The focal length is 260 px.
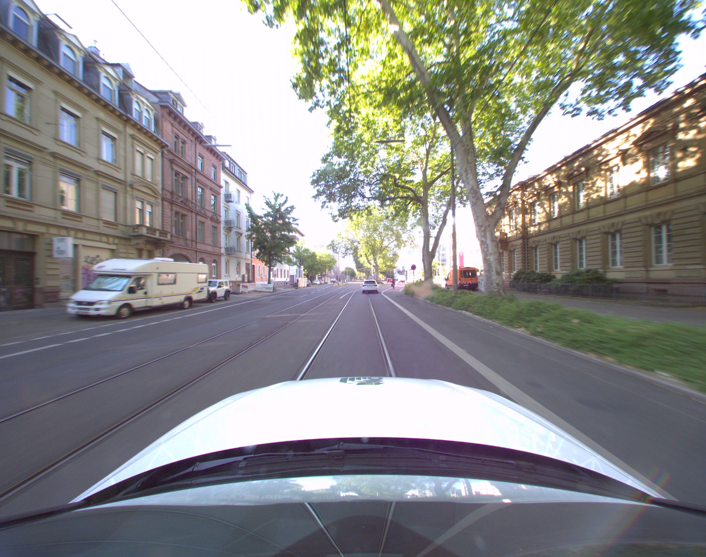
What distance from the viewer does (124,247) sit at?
61.4 ft

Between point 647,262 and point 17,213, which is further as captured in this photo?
point 647,262

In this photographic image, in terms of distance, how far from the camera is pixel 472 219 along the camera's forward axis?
37.4 feet

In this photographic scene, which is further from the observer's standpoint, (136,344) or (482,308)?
(482,308)

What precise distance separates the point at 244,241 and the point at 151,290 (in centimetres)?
2710

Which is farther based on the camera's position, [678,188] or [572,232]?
[572,232]

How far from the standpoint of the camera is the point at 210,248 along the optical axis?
98.4 feet

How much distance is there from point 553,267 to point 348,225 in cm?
4306

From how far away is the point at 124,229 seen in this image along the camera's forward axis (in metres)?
18.8

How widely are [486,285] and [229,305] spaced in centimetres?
1509

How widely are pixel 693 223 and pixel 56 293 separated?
32.7 metres

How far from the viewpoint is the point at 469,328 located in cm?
784

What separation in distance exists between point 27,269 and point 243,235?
83.4 feet

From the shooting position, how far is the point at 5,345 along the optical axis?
24.0 ft

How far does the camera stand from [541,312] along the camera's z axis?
7.74 meters

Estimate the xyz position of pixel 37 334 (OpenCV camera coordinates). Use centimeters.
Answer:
(-1059, 187, 873)

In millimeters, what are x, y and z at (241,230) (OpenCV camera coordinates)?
(-16768, -6621, 37972)

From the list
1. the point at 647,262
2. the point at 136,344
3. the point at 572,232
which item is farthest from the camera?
the point at 572,232

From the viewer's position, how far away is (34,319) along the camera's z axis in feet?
36.4

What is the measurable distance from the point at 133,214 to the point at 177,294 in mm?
9354

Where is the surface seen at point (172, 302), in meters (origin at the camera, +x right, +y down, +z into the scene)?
(-10.29, 1.37, 14.63)

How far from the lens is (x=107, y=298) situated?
1131 cm

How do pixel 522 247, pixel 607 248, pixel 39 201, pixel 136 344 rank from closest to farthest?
pixel 136 344 < pixel 39 201 < pixel 607 248 < pixel 522 247
